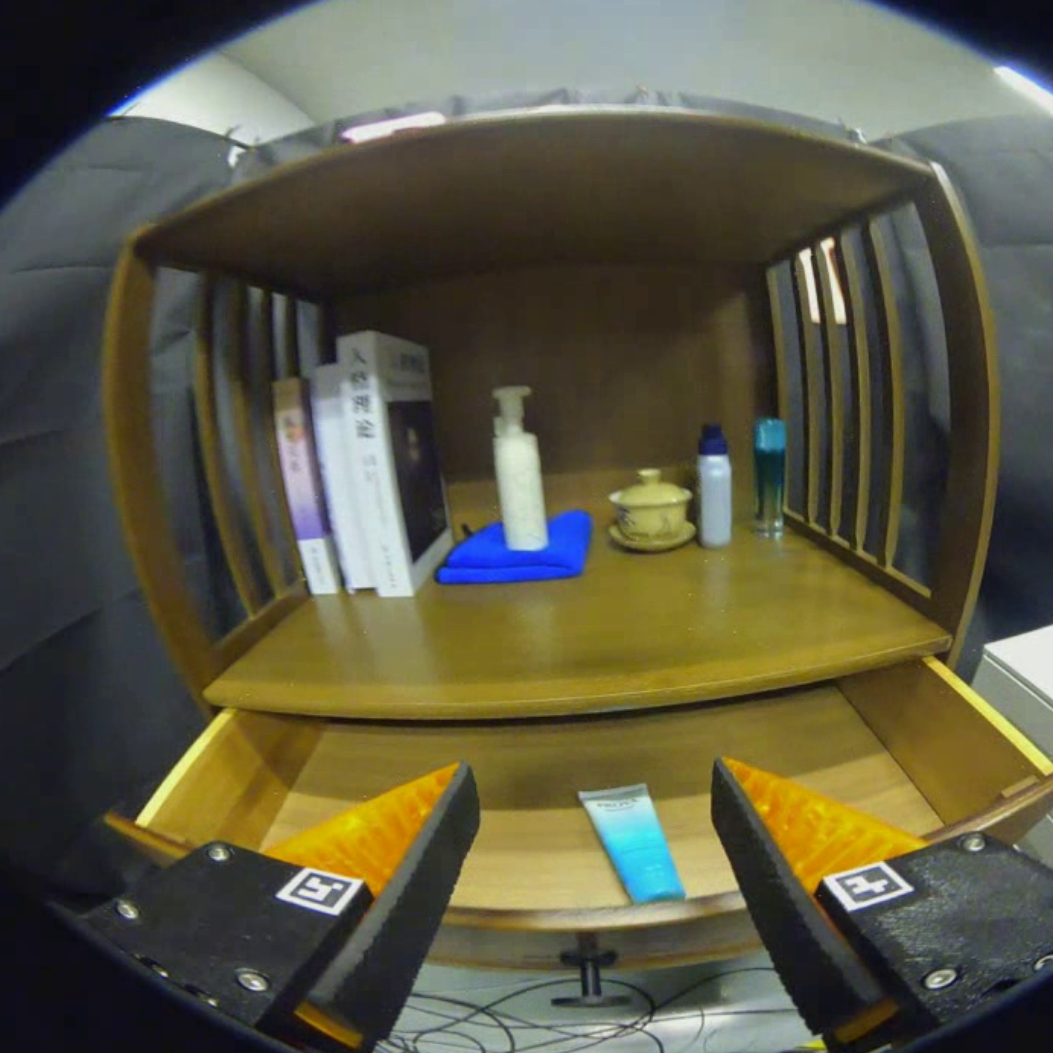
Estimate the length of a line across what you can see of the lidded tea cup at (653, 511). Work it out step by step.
True size ≈ 7.3 cm
Opposite edges: (613, 511), (688, 511)
Size in pixels = 688 − 613 = 75 px
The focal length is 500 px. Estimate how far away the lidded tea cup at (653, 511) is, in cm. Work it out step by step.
Depth = focal length × true size / size in pixels = 500 × 7.3 / 75 = 48.7 cm
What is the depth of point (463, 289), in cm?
49.2
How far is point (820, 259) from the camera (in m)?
0.343
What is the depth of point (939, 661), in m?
0.280
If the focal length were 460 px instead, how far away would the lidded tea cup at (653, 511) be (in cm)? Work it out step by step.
Depth = focal length × true size / size in pixels = 460 × 7.3 / 75 = 44.8 cm
